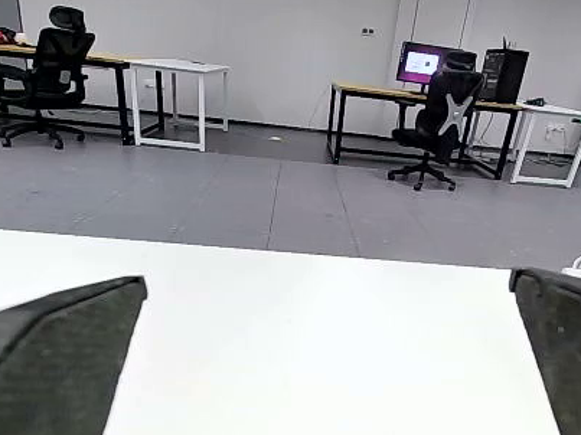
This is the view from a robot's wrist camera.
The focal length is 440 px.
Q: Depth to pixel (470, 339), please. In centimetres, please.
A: About 33.0 cm
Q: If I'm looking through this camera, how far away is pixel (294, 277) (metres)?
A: About 0.408 m
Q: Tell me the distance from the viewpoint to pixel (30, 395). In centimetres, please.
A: About 6.6 cm
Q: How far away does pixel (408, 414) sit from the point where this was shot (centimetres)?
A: About 25.9 cm
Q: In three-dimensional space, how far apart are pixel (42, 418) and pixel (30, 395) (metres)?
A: About 0.005 m
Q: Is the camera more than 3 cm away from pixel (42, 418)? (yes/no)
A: Yes
